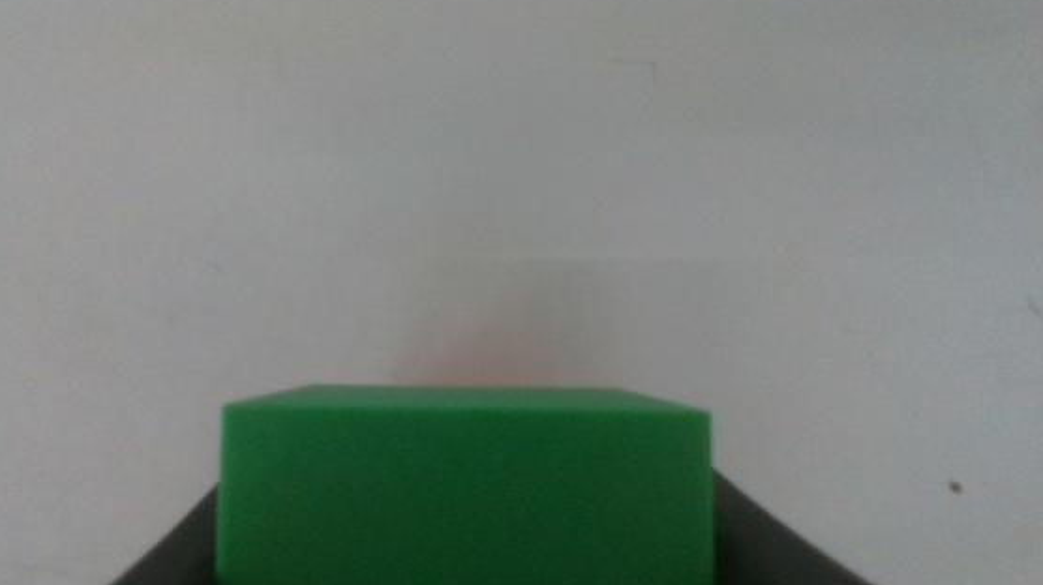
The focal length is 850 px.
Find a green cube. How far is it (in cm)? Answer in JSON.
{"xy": [449, 516], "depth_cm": 9.4}
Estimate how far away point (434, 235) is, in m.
0.247
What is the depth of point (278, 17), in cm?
25.6
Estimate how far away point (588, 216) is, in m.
0.252
